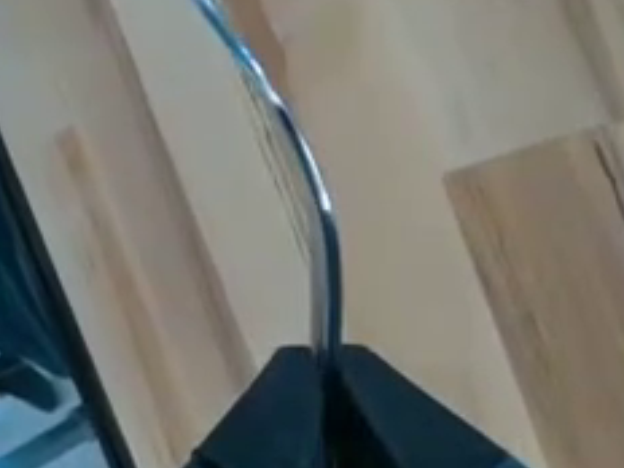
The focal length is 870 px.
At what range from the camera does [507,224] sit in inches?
7.23

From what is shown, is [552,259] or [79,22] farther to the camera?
[79,22]

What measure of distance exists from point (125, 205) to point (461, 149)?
130 millimetres

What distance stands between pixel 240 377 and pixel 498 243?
108 millimetres

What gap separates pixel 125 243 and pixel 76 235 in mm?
29

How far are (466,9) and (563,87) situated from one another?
25mm

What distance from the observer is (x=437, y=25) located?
179 millimetres

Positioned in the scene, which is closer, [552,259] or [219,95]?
[552,259]

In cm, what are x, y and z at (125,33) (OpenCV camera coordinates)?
(-5.4, -5.8, 24.8)

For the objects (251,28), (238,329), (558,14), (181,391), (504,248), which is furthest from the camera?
(181,391)

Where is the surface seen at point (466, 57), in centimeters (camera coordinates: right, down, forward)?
(3.0, -3.5, 17.7)

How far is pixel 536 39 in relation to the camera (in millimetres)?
166

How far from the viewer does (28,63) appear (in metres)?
0.288

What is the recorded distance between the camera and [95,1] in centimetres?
25.1

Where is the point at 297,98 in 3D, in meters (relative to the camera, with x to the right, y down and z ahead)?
(-0.004, -0.033, 0.211)

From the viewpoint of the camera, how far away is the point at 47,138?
296 mm

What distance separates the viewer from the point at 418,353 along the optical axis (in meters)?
0.213

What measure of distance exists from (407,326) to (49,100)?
0.490ft

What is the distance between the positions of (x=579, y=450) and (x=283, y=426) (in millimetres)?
128

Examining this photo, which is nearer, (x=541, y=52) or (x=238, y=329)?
(x=541, y=52)

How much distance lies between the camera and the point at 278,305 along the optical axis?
242 millimetres

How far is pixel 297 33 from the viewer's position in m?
0.205

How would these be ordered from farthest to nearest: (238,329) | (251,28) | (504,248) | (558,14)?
(238,329), (251,28), (504,248), (558,14)
